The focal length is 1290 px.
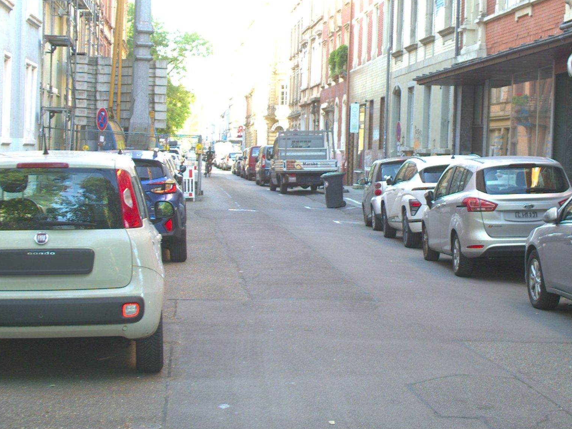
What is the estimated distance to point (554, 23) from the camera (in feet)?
91.2

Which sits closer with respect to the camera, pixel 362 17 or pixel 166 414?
pixel 166 414

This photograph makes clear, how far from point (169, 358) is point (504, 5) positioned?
25302 millimetres

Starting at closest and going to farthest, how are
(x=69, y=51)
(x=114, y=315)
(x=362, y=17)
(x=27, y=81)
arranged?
(x=114, y=315) < (x=27, y=81) < (x=69, y=51) < (x=362, y=17)

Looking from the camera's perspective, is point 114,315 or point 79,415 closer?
point 79,415

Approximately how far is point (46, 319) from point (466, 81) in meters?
26.4

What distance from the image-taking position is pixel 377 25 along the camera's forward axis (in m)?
55.9

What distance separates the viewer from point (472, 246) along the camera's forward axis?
55.4 ft

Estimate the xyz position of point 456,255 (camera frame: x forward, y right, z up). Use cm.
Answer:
(1737, 229, -55)

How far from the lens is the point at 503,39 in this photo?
3229 cm

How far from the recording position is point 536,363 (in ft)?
33.0

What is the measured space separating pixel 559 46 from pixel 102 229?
16.1 m

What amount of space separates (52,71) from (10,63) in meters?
6.64

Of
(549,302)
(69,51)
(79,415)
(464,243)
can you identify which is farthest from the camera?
(69,51)

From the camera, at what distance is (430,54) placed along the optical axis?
42311mm

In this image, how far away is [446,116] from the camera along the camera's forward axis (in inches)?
1547

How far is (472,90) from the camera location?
35.7 meters

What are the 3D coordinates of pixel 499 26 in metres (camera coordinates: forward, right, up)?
(32.83, 5.42, 4.74)

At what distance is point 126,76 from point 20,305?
34.1 metres

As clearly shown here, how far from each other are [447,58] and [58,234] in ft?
105

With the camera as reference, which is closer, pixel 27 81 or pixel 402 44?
pixel 27 81

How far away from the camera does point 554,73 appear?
27.8m

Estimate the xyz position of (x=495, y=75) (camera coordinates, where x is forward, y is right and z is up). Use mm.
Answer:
(30716, 4970, 3273)
